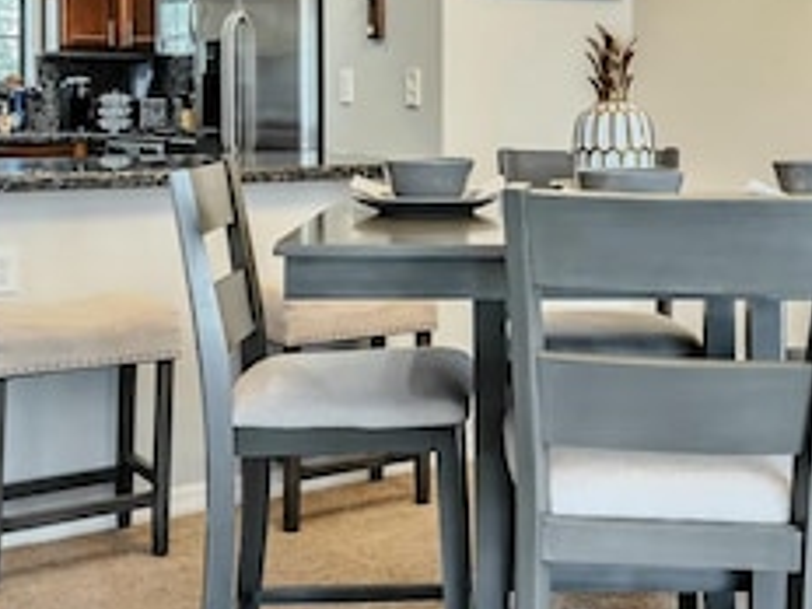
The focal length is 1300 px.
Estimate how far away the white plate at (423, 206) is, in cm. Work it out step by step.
Endpoints: (349, 192), (496, 201)
Real size ≈ 26.2 cm
Size in pixels = √((496 - 349)² + (201 - 192)²) = 147 px
Depth = focal length × real size / size in pixels = 1300 × 26.2 / 147 = 231.7 cm
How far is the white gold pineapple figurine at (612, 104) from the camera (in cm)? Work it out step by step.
Endpoints: (606, 26), (616, 169)
Real size ≈ 28.4 cm
Size in pixels = √((616 - 606)² + (169 - 26)²) = 143 px
Depth = focal length × real size / size in pixels = 1300 × 28.4 / 143 = 258.2 cm
